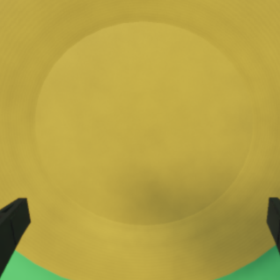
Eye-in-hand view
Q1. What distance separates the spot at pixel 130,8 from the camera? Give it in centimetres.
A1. 21.2 centimetres.

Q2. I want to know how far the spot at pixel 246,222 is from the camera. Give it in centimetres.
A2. 26.1 centimetres.

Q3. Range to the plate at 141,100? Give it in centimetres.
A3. 23.6 centimetres.

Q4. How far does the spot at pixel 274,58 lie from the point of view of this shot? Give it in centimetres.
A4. 21.5 centimetres.

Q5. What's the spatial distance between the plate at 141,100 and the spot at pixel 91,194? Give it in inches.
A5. 3.2 inches.

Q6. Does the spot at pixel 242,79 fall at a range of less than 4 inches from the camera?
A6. No.

